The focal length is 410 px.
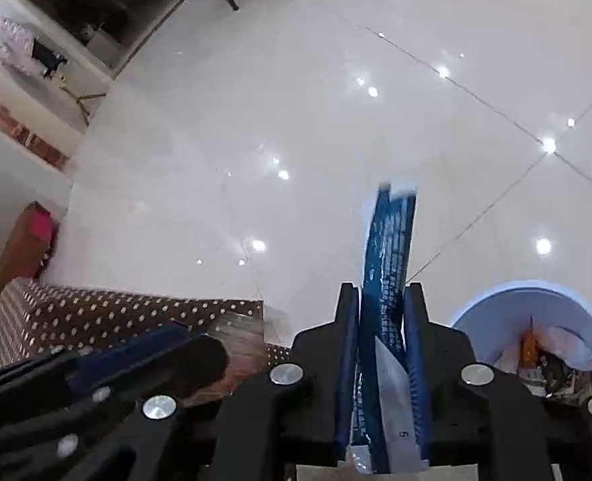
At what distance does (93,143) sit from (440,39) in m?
3.27

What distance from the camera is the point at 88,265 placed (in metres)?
2.29

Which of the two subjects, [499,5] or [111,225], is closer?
[499,5]

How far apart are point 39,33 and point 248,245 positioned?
3.90m

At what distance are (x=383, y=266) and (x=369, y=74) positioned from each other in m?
1.34

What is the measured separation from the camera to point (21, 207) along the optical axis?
114.11 inches

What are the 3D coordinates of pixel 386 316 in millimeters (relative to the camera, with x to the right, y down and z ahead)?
(24, 21, 111)

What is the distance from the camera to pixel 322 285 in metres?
1.09

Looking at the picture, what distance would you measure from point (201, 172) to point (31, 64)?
10.382 feet

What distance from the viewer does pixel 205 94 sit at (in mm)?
2137

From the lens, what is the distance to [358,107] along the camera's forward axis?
1.28 m

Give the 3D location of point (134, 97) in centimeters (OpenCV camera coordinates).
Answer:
(-140.0, -113.6, 314.7)

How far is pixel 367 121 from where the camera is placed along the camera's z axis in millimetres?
1223

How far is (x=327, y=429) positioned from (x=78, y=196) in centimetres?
348.8

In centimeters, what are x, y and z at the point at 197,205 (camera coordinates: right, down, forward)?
(-40.6, -13.5, 167.0)

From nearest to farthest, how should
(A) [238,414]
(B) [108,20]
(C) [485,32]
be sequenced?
(A) [238,414] → (C) [485,32] → (B) [108,20]

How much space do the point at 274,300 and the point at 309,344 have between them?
3.594ft

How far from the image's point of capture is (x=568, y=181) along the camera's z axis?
29.25 inches

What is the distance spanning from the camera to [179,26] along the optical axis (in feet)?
10.98

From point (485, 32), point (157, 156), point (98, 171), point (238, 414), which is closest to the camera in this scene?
point (238, 414)

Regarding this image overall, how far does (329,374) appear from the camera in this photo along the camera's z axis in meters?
0.09

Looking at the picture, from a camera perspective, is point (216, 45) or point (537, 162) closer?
point (537, 162)

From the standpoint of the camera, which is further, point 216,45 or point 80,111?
point 80,111
